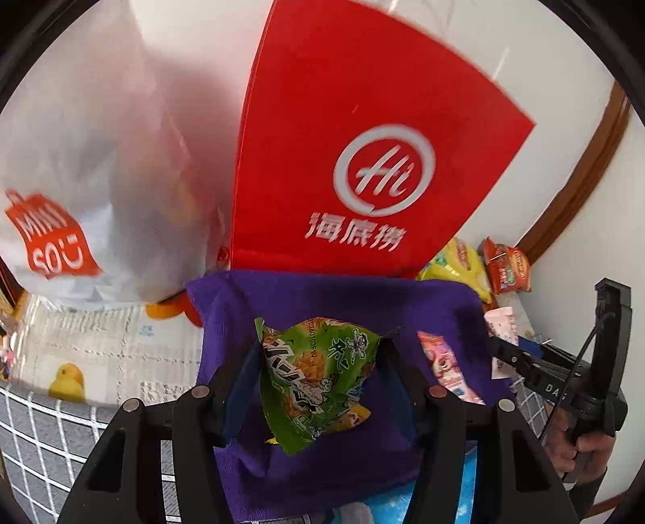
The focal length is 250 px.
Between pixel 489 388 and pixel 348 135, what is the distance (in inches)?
13.08

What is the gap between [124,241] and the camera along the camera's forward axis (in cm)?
12.7

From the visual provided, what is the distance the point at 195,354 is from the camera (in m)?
0.20

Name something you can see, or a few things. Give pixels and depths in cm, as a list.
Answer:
- green snack packet (319, 379): 9.7 cm
- purple cloth (323, 298): 25.5 cm

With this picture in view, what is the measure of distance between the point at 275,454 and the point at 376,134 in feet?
0.83

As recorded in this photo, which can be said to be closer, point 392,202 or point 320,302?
point 392,202

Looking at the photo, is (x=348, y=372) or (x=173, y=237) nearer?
(x=348, y=372)

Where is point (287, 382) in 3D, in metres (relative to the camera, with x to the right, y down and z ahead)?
(-0.013, 0.044, 0.100)

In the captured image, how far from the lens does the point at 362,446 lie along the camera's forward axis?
182mm

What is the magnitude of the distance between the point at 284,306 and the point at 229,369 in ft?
0.50

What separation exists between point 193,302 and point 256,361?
0.424 ft

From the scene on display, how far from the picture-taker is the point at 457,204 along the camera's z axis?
0.676ft

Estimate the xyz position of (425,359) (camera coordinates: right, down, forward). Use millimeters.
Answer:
(126, 92, 261)

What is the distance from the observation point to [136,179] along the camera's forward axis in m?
0.11

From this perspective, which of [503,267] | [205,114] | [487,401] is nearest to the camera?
[205,114]

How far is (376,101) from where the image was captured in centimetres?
12.7

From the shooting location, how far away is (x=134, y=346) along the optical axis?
178 millimetres

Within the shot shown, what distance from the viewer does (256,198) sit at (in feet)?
0.59
